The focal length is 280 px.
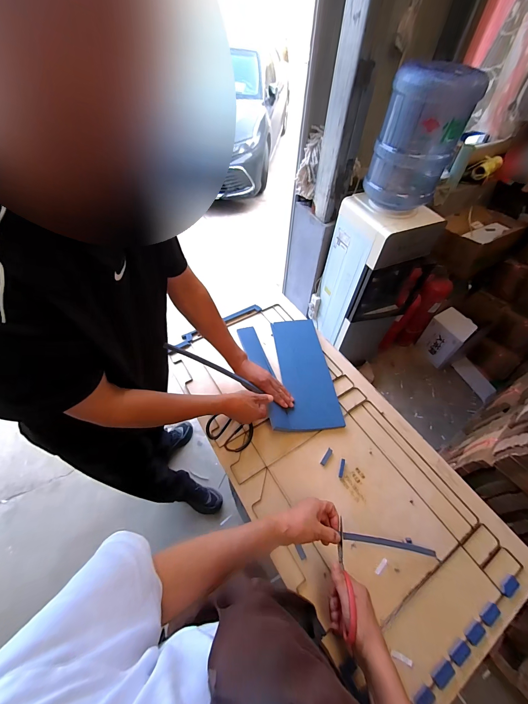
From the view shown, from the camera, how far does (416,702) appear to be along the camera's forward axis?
1.558 feet

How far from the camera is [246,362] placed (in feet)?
2.465

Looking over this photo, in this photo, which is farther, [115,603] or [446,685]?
[446,685]

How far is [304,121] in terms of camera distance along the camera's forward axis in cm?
122.5

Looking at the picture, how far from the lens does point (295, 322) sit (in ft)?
3.139

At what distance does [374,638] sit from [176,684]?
34.4cm

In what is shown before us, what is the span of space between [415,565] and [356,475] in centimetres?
19.6

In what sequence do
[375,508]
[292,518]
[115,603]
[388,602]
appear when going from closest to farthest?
[115,603] < [292,518] < [388,602] < [375,508]

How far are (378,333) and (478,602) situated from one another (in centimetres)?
152.1

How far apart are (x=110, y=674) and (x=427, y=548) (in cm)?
62.6

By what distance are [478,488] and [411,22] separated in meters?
1.749

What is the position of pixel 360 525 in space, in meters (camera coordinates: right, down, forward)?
(0.214, 0.383, 0.620)

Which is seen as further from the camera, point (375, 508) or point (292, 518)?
point (375, 508)

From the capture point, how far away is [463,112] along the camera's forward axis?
0.840 m

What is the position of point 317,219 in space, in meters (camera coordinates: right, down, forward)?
(0.260, -0.644, 1.369)

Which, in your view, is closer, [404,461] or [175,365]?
[404,461]

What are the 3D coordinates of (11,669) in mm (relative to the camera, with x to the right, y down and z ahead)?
(-168, 212, 187)

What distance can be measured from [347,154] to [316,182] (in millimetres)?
179

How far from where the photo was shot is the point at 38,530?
1.320 m

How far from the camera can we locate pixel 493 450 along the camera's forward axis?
2.905 feet

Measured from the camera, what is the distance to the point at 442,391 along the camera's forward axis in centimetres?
184.5

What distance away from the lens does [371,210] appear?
1135mm

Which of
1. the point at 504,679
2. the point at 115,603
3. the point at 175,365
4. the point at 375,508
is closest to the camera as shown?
the point at 115,603
